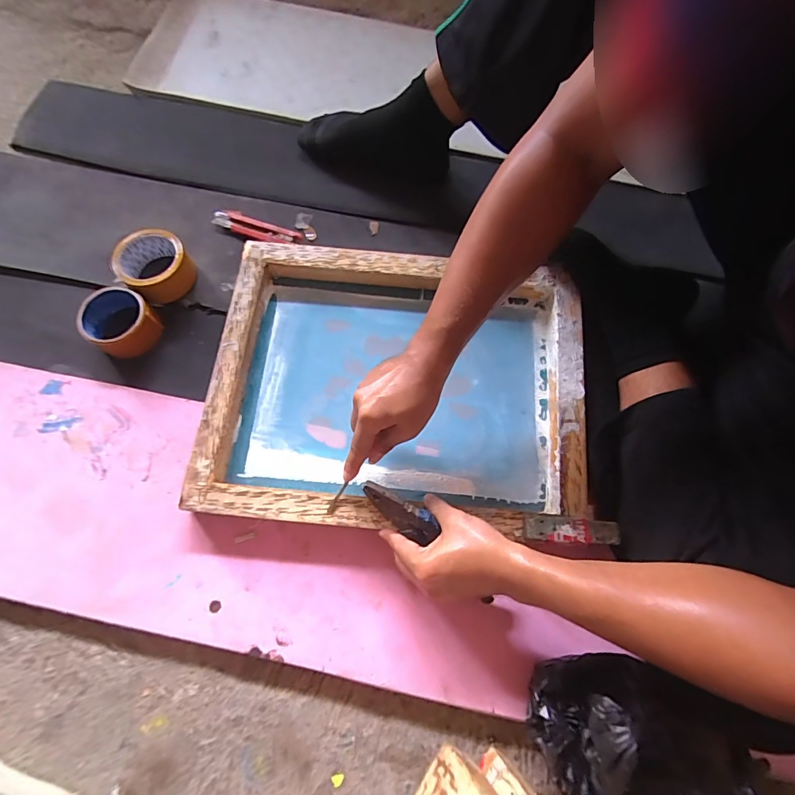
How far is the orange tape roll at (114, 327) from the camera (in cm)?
57.1
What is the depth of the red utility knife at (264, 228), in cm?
64.6
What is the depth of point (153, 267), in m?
0.57
